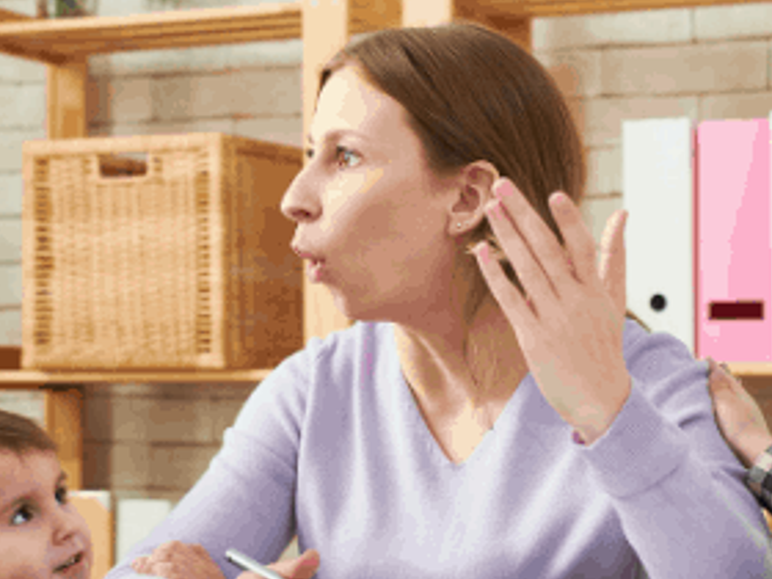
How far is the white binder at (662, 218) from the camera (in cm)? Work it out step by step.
Opposite edges: (658, 119), (658, 331)
Physical span ≈ 31.4 cm
Apparent span = 331 - 119 = 212 px
Focal length ≈ 1730 px
Distance = focal length * physical span / apparent span = 1730 * 31.4 / 212 = 256.2 cm
